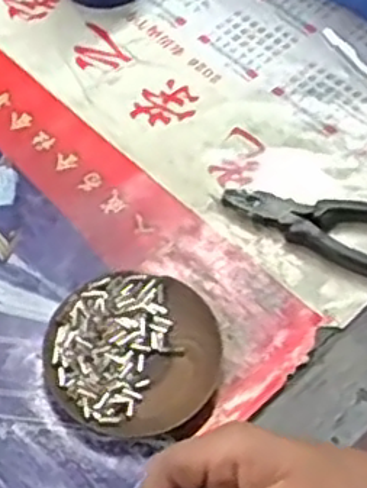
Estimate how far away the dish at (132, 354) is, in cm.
57.2
